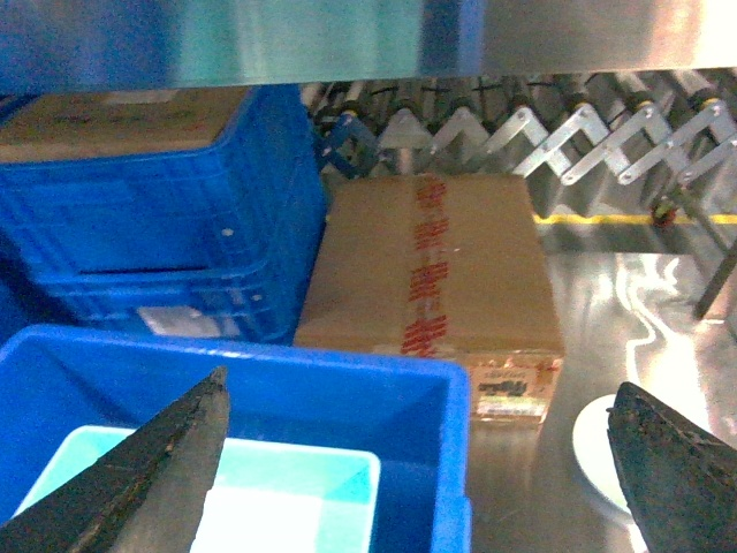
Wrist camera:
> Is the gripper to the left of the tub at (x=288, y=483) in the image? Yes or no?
no
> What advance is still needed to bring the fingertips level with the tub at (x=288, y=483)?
0.237 m
